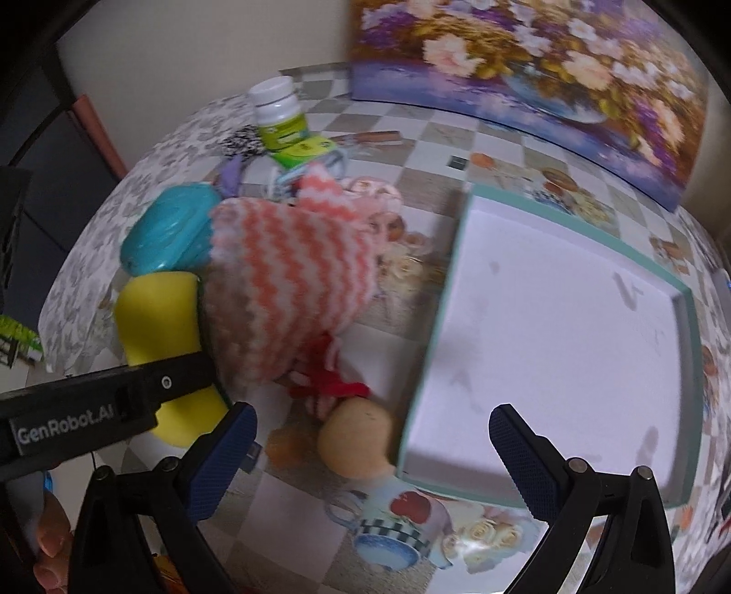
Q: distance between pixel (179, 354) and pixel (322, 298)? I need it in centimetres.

Around 8.4cm.

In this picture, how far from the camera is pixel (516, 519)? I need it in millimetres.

Its depth is about 135mm.

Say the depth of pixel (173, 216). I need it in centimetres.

That's 14.4cm.

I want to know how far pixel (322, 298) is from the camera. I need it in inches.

I'd say 6.1in.

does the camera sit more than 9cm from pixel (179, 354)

Yep

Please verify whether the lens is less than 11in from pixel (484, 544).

Yep

